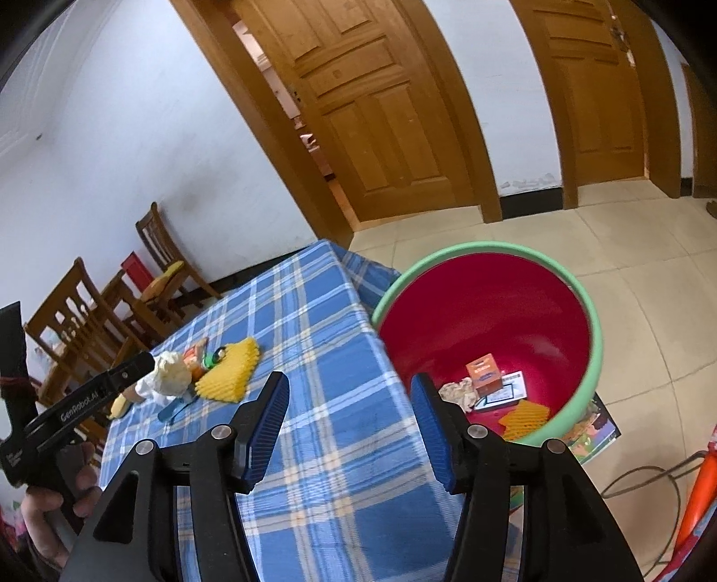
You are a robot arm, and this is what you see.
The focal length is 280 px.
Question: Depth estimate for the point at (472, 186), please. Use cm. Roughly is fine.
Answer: about 121 cm

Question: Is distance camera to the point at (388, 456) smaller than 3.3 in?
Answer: no

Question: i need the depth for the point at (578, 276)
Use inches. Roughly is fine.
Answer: about 30 in

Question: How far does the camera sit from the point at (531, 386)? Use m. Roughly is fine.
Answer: about 0.36 m

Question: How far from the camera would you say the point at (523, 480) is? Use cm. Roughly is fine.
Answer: about 6 cm

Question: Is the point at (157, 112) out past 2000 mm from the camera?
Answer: no

